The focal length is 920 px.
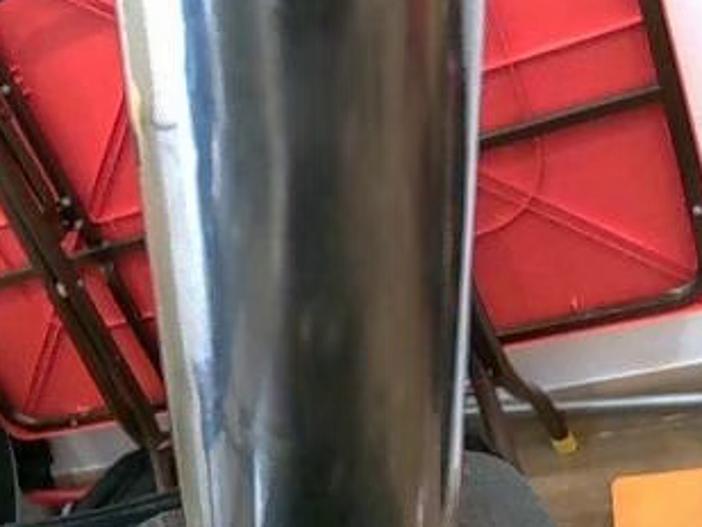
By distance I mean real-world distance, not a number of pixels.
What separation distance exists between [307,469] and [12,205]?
0.914m

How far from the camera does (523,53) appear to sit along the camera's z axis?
836 mm

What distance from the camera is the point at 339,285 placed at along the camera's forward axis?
55 mm

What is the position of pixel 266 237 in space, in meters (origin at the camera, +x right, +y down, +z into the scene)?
(-0.005, -0.002, 0.054)

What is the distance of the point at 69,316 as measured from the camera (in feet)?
3.190

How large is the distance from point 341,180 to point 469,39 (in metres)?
0.011

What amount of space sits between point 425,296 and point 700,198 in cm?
86.5

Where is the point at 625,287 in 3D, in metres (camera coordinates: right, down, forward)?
(0.262, 0.022, 0.936)

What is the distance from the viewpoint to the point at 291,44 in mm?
50

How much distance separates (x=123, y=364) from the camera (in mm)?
1017

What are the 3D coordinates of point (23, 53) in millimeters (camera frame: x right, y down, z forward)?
(-331, -213, 895)

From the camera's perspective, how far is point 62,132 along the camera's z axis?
0.938m

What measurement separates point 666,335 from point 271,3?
1039mm

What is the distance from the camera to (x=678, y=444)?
1.040m

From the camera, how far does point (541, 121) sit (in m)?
0.860

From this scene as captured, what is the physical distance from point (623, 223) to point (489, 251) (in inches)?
4.92

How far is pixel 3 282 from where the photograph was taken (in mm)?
1047
